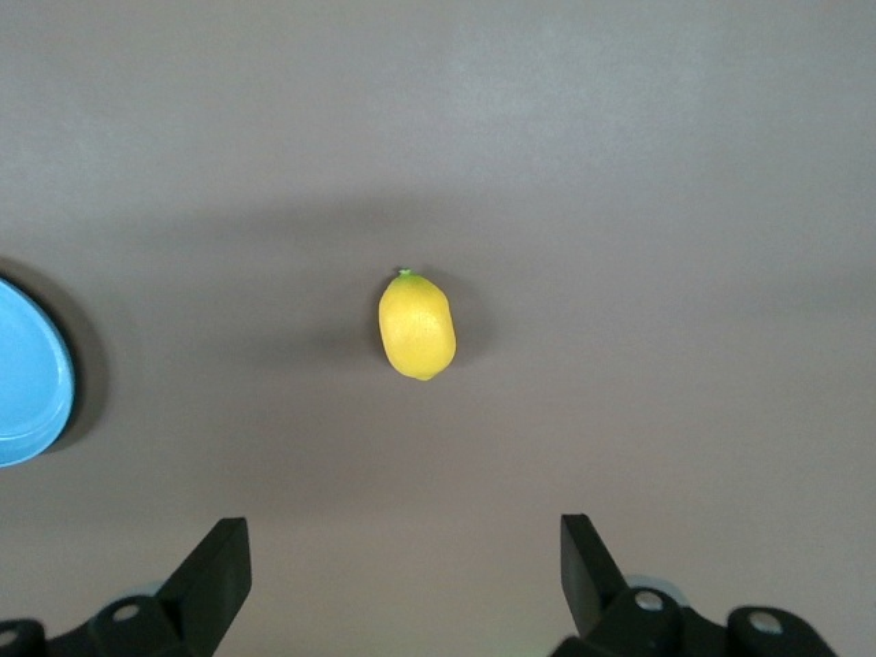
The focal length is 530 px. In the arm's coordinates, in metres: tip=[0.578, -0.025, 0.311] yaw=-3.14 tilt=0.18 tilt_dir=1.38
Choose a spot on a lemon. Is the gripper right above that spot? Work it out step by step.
Lemon: at (418, 336)
Spot straight below the gripper: (435, 307)
Error right in the image ~ -0.013 m
Error up in the image ~ -0.021 m
Image right, in the arm's axes = (cos(yaw), sin(yaw)) = (cos(-3.14), sin(-3.14)) = (-1.000, -0.002)
Image up, in the arm's axes = (-sin(yaw), cos(yaw)) = (0.002, -1.000)
Move = error right * image right + error up * image up = -0.013 * (-1.000, -0.002) + (-0.021) * (0.002, -1.000) = (0.013, 0.021) m
Goal = tip + move = (0.578, -0.025) + (0.013, 0.021) = (0.591, -0.004) m
Length of the move = sqrt(0.013**2 + 0.021**2) = 0.025 m
Lined up (within 0.02 m)? 0.025 >= 0.02, so no
